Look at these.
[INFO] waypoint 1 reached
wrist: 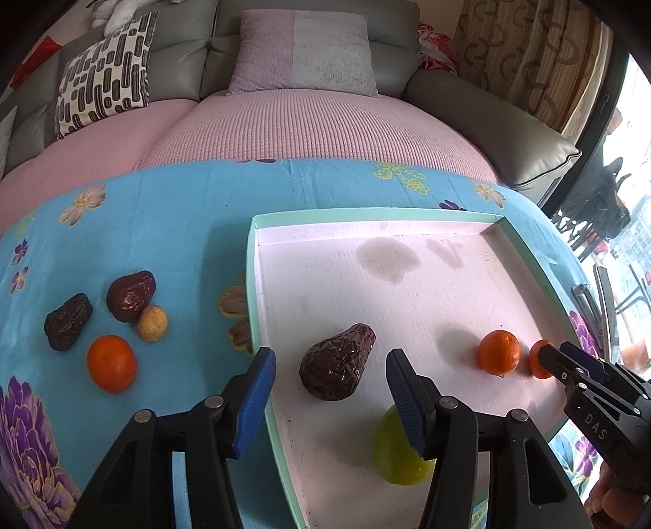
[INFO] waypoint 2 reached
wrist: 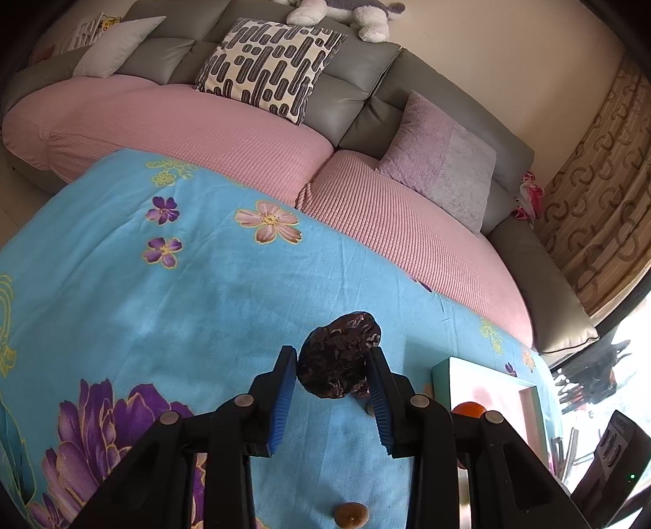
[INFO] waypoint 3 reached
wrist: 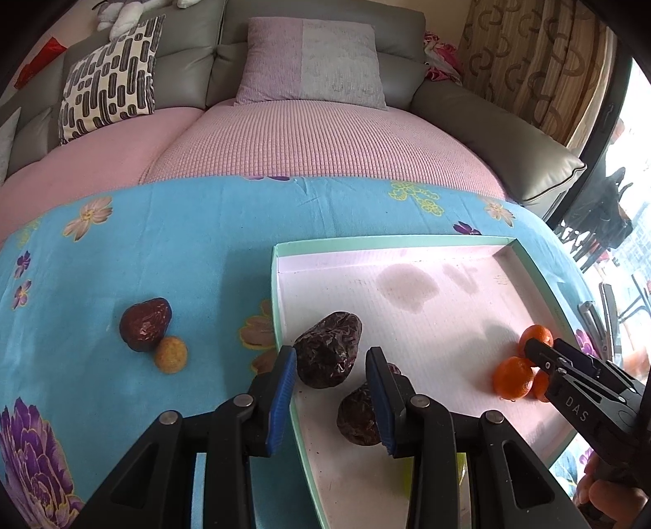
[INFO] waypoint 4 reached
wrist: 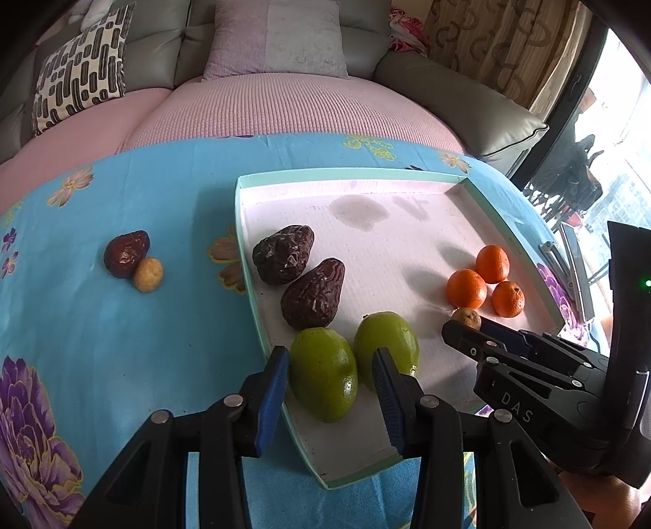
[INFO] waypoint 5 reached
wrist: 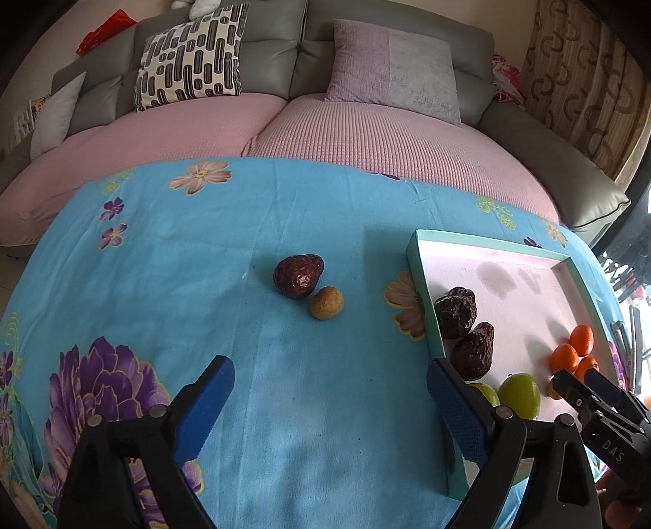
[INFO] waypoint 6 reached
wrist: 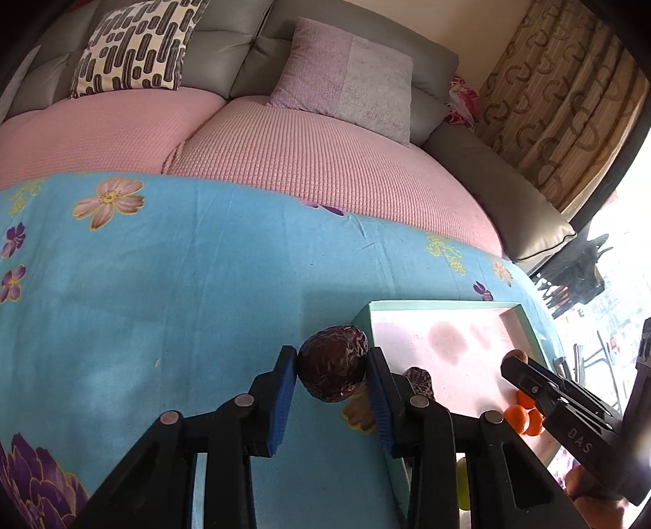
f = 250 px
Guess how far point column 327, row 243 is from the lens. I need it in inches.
10.0

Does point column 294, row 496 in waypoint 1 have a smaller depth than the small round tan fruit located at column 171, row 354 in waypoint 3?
Yes

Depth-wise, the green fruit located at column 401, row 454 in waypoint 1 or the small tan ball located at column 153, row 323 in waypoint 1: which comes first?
green fruit

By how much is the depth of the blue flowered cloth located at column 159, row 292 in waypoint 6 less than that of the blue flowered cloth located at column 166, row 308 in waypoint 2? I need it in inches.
0.9

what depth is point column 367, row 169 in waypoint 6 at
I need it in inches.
16.3

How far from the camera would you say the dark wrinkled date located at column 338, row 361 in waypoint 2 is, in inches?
4.2

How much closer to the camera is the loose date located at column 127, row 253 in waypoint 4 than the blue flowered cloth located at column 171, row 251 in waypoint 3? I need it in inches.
2.1

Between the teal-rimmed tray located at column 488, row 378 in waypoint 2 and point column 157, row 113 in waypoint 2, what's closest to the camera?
teal-rimmed tray located at column 488, row 378 in waypoint 2

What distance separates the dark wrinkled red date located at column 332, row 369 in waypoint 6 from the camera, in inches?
4.1

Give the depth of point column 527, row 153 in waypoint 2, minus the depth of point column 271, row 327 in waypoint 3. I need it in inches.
25.3

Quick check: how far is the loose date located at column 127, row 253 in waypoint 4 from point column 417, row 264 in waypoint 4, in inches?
9.3

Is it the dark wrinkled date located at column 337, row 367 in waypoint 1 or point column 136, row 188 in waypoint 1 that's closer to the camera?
dark wrinkled date located at column 337, row 367 in waypoint 1

